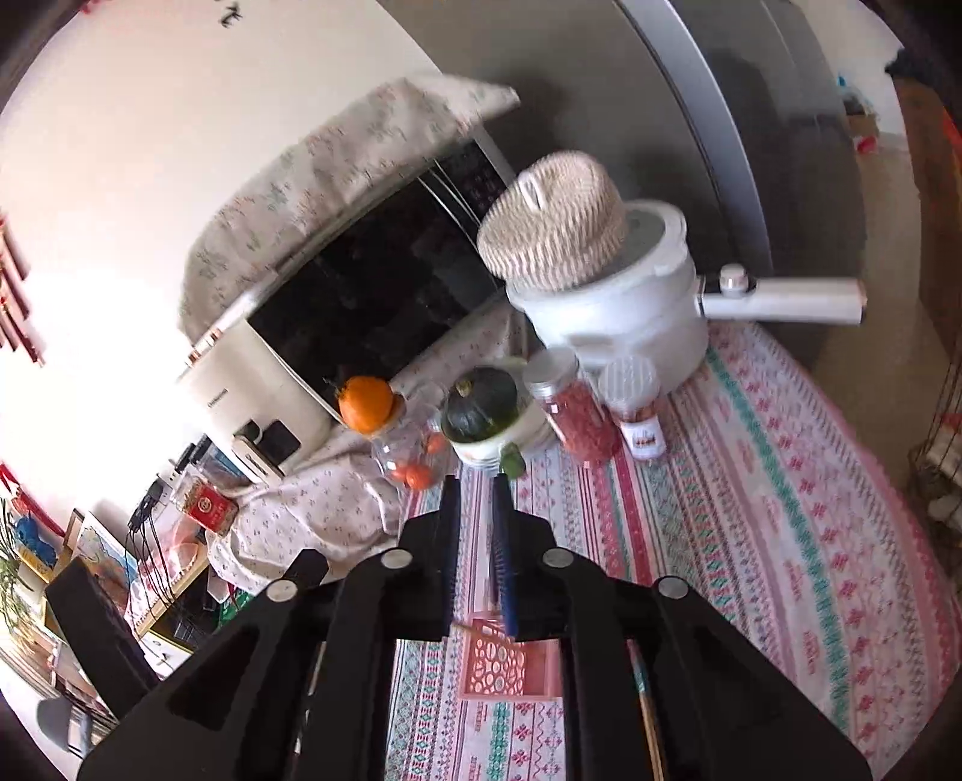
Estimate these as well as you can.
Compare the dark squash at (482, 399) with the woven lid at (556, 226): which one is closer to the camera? The woven lid.
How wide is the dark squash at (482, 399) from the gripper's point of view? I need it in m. 0.096 meters.
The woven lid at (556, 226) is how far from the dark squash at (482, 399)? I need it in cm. 23.3 centimeters.
